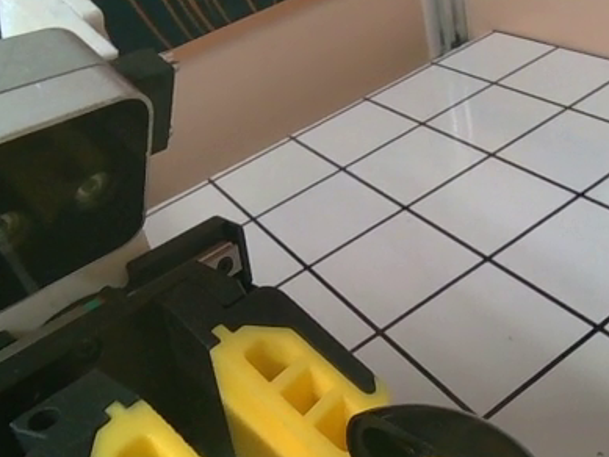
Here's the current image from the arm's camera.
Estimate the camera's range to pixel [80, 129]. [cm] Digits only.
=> 10.6
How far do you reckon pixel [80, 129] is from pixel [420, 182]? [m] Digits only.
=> 0.464
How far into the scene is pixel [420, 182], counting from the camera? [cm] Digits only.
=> 54.7
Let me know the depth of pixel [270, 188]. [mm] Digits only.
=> 609
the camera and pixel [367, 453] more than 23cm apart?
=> Nope.
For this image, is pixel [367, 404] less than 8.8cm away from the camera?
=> Nope.
